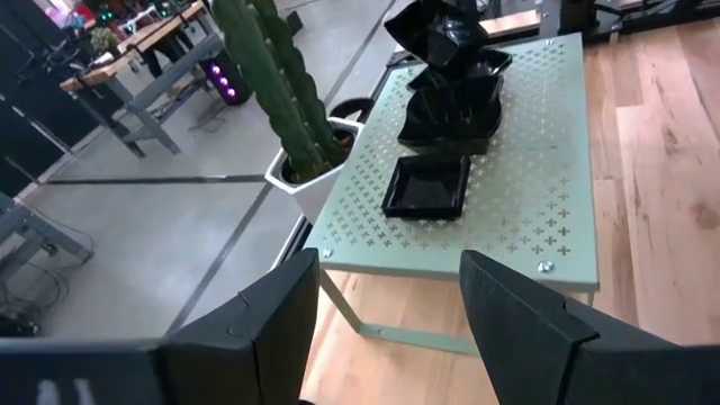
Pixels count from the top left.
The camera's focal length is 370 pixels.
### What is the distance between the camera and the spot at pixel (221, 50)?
3.26 m

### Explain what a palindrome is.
A palindrome is a word or phrase that reads the same forwards and backwards.

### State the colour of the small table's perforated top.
Pale green

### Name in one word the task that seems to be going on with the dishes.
Stacking

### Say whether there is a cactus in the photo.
Yes, a tall green cactus stands in a pot beside the table.

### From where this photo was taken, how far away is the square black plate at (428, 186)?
0.31 m

